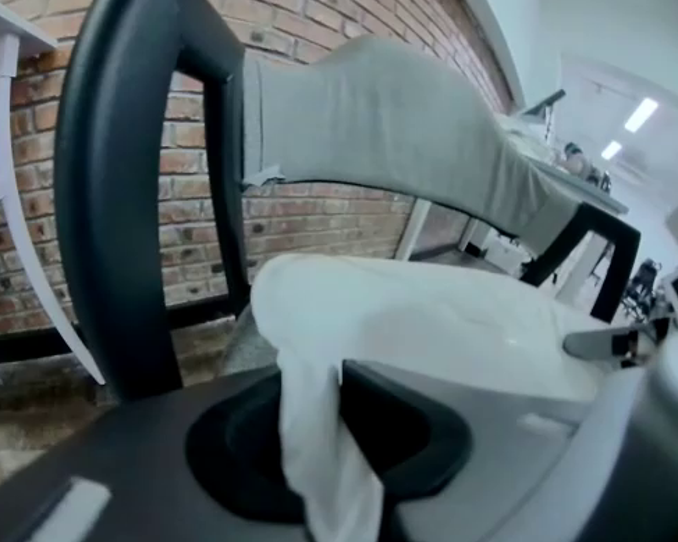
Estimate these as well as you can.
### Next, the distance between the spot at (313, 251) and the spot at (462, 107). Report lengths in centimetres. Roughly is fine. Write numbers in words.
sixty centimetres

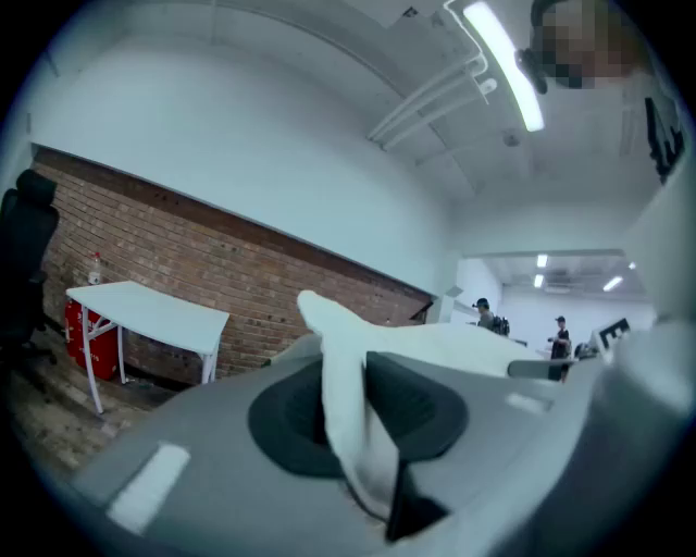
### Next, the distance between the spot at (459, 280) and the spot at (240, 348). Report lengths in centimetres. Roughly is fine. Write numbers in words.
two hundred seventy-five centimetres

